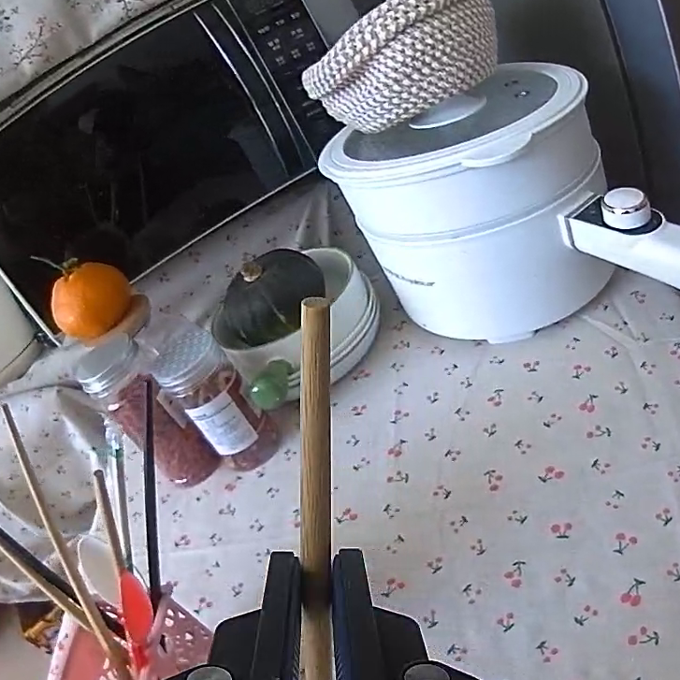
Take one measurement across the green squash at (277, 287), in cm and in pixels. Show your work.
Real size ≈ 10.4 cm
Edges: (237, 342), (303, 253)
Size in pixels = sqrt((303 - 237)^2 + (342 - 253)^2) = 111 px
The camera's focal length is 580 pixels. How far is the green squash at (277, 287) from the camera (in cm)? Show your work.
Depth = focal length * real size / size in pixels = 580 * 10.4 / 111 = 54.3 cm
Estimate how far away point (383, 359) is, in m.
0.533
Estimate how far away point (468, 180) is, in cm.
35.8
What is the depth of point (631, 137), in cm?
46.4
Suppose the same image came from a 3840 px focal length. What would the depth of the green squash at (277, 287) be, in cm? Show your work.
Depth = focal length * real size / size in pixels = 3840 * 10.4 / 111 = 359.8 cm
